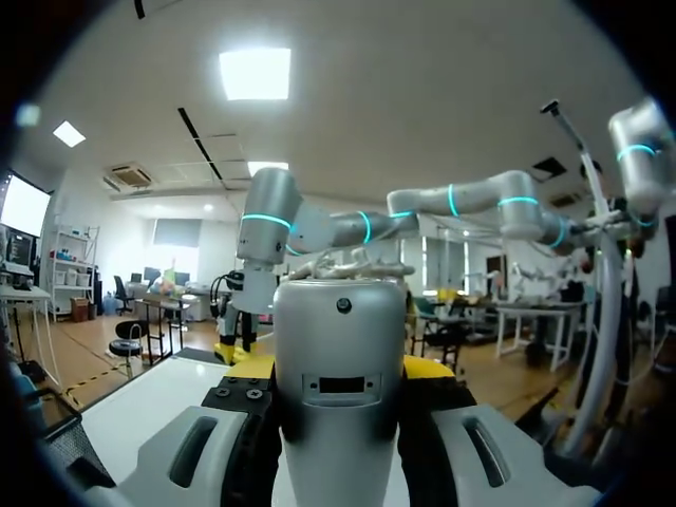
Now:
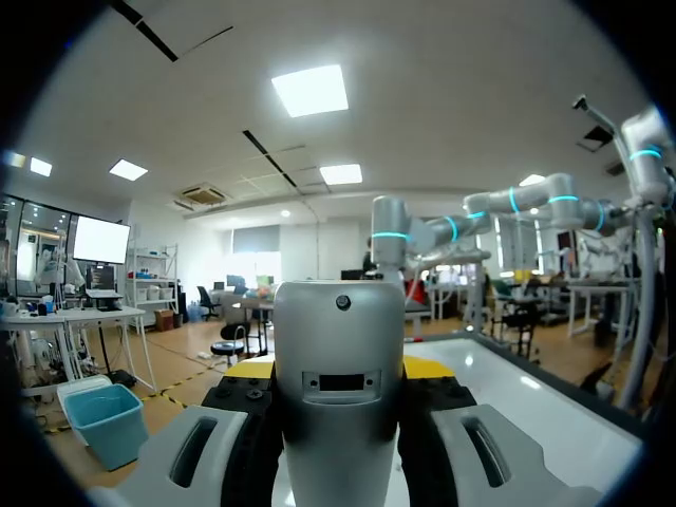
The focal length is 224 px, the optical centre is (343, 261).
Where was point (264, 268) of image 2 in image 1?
[182, 264]
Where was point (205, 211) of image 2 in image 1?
[131, 194]
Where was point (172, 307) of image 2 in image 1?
[88, 296]
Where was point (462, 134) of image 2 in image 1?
[402, 145]
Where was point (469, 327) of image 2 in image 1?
hidden
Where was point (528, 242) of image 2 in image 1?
[455, 263]
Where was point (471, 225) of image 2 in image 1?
[392, 226]
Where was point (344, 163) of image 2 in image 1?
[273, 160]
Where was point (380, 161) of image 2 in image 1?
[311, 162]
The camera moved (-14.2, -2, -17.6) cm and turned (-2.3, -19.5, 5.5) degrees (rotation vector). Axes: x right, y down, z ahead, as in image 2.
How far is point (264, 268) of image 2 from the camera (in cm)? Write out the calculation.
Match in image 1: (182, 264)
Lens distortion: too large to triangulate
Depth ≈ 514.9 cm
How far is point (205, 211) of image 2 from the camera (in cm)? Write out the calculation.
Match in image 1: (131, 194)
Lens distortion: too large to triangulate
Depth ≈ 433.8 cm
